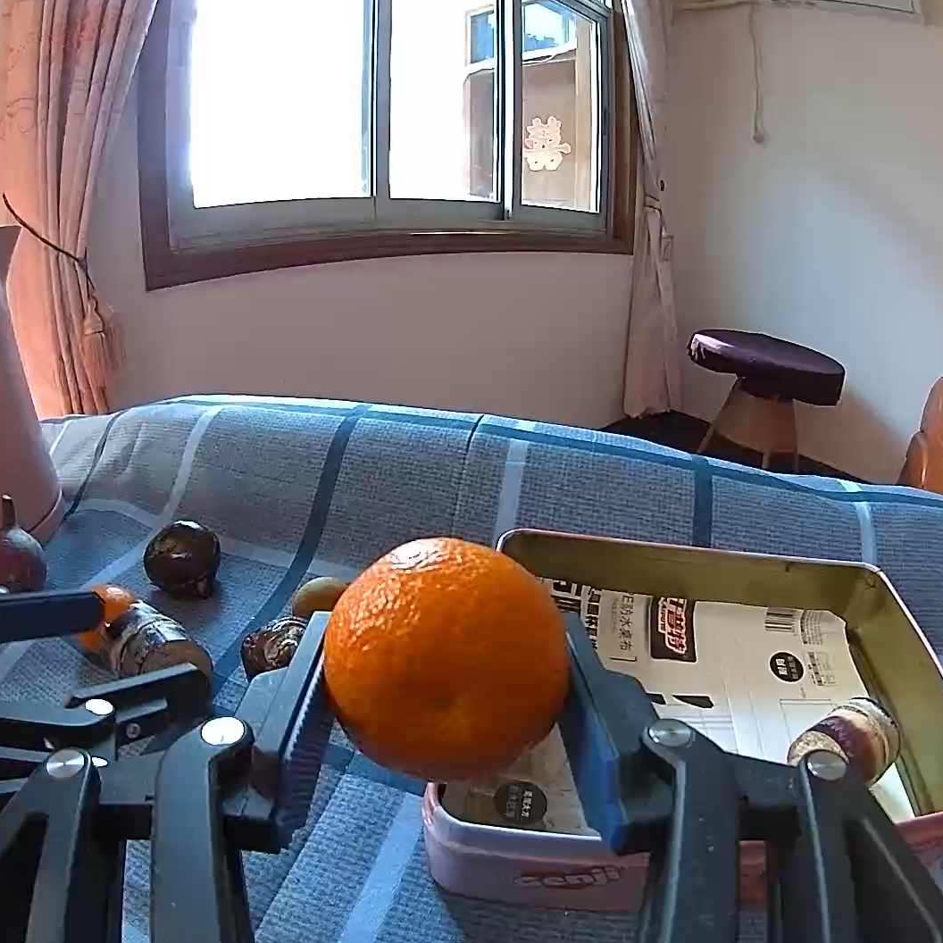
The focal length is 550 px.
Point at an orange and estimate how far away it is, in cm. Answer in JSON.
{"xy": [446, 653], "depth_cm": 9.0}
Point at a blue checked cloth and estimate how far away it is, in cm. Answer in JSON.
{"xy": [303, 488], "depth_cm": 31.6}
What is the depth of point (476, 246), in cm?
148.7
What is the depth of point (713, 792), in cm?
6.2
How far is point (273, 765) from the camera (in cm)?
7.3
